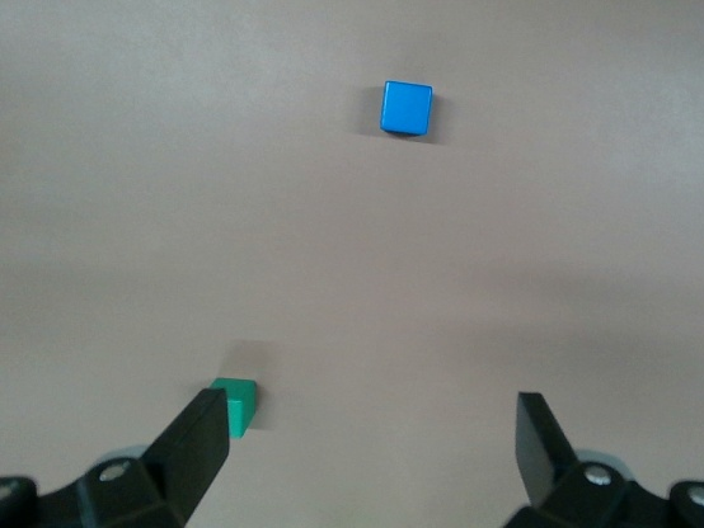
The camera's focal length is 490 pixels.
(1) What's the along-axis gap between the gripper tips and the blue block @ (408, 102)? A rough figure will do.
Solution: 14 inches
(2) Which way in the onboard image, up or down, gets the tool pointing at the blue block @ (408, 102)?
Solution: up
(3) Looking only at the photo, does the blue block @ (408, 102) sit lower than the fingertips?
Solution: no
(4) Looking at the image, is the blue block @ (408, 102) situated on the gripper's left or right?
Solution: right
